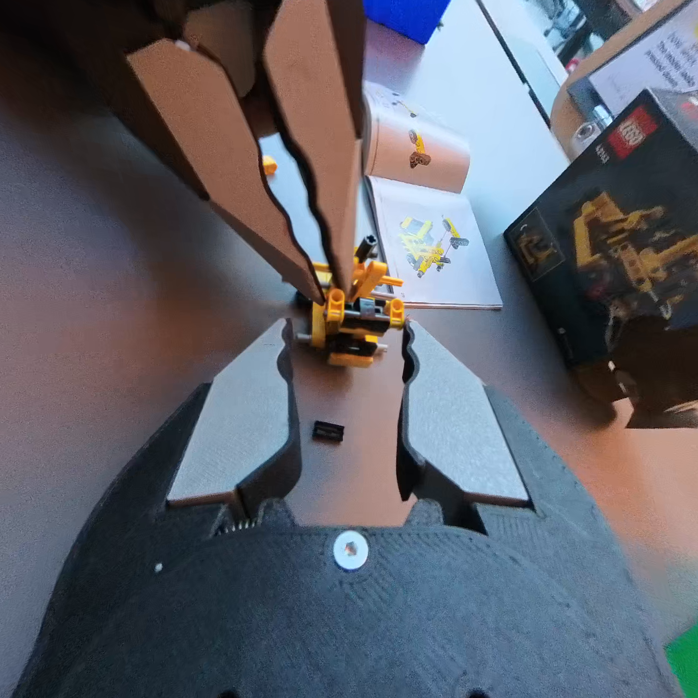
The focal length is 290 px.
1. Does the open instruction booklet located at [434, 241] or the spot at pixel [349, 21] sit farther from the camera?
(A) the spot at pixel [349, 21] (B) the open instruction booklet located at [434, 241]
B
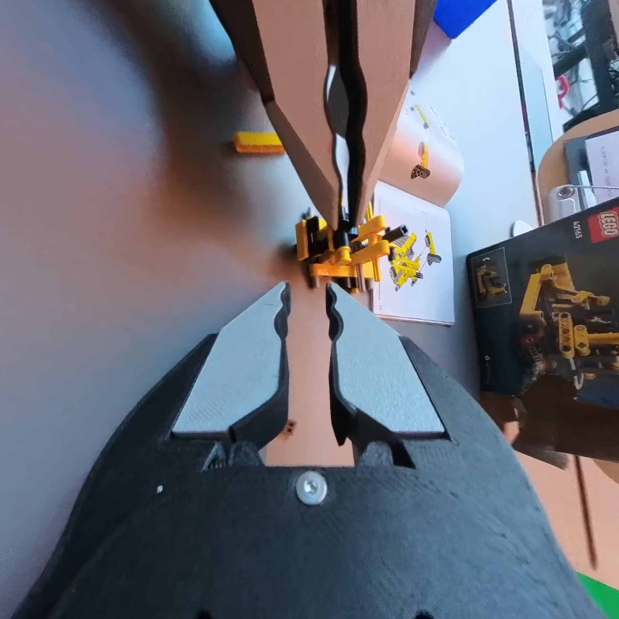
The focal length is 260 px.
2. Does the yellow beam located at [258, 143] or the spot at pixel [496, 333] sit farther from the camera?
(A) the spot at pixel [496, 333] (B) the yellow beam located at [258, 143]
A
